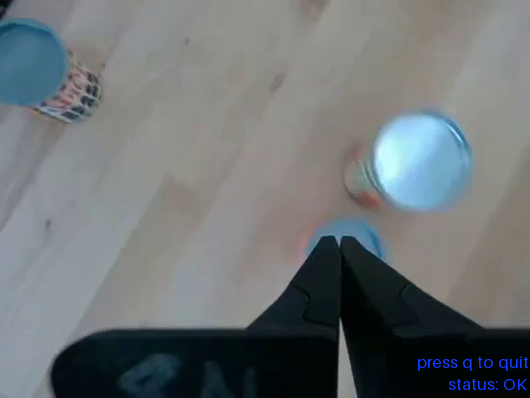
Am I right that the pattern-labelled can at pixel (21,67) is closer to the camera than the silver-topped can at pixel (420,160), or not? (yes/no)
No.

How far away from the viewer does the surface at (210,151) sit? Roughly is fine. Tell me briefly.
About 13 inches.

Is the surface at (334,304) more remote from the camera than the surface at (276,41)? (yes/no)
No.

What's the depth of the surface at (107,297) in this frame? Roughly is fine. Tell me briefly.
Depth: 13 inches.

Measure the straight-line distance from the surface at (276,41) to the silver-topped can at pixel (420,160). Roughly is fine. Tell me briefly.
I'd say 7 inches.

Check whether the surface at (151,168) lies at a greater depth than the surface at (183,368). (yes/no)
Yes.

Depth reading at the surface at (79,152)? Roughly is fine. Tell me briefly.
I'd estimate 13 inches.

